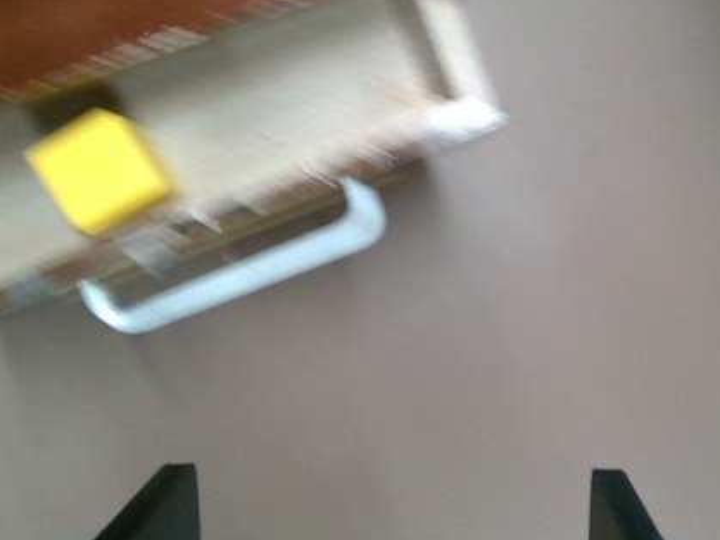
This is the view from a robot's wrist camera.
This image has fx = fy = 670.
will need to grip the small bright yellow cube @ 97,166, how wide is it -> 5.4 cm
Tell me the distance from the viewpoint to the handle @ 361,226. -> 48.9 cm
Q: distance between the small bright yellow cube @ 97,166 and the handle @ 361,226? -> 18.6 cm
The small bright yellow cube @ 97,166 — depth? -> 35.3 cm
